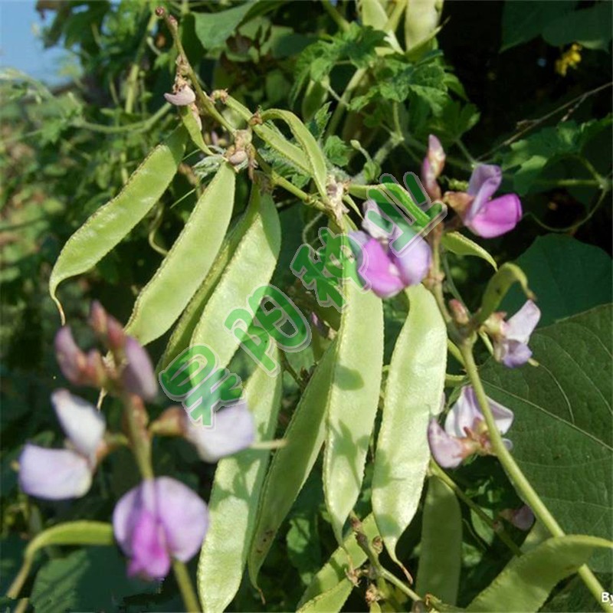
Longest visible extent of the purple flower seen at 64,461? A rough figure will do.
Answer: about 23mm
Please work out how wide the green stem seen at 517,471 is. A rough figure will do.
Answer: about 4mm
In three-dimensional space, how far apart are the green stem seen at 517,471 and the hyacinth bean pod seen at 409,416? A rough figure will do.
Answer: about 59mm
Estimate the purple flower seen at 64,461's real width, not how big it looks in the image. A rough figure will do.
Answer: about 16mm
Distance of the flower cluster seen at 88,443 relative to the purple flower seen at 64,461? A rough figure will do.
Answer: about 8mm
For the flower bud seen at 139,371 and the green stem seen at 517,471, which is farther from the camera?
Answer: the green stem
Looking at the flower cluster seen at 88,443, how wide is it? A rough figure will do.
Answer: about 51mm
